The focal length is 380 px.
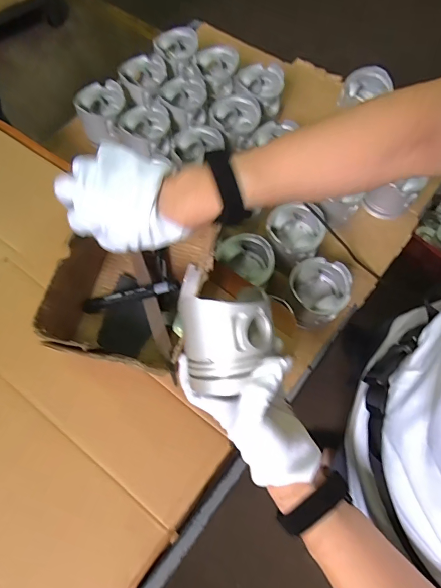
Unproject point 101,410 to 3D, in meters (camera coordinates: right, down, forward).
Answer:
(-0.149, 0.147, 0.478)

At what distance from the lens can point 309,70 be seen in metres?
0.85

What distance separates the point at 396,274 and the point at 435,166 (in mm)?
889

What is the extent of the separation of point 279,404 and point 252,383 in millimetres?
70

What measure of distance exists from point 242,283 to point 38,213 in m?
0.34

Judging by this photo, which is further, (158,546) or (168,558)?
(168,558)

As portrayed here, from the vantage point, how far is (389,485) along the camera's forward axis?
0.35 metres

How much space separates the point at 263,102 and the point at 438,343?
574mm

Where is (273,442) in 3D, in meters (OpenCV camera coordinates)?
(0.047, 0.131, 0.336)

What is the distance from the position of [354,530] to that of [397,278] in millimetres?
948

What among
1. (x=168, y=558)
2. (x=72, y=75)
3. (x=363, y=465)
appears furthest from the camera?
(x=72, y=75)

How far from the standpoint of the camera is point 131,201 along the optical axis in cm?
35.3

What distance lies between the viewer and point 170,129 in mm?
701

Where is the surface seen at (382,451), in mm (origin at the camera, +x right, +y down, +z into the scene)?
(152, 147, 355)

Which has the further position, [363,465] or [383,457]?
[363,465]

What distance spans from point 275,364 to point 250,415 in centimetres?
5.1

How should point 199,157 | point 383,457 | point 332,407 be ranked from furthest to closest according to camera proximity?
point 332,407, point 199,157, point 383,457

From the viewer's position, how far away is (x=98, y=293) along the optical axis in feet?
1.75

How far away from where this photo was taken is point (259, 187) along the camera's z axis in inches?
13.50

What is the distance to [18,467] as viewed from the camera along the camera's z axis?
1.502 feet

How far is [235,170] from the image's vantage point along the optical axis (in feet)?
1.12

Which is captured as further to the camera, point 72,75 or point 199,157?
point 72,75

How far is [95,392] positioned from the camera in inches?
18.90
